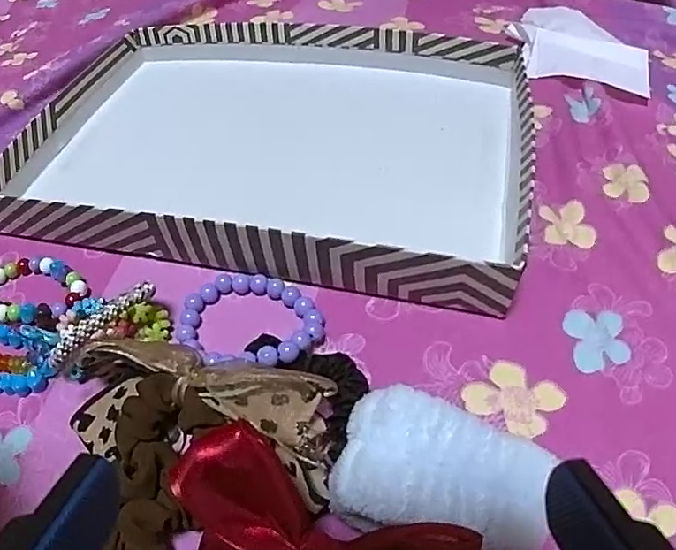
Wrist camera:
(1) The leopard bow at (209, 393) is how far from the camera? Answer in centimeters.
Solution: 19.8
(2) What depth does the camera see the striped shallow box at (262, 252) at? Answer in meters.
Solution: 0.257
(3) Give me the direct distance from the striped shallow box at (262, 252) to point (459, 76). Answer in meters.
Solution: 0.237
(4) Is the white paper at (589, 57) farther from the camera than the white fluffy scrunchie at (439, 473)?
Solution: yes
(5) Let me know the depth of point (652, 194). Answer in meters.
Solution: 0.300
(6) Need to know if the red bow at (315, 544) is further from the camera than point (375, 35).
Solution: no
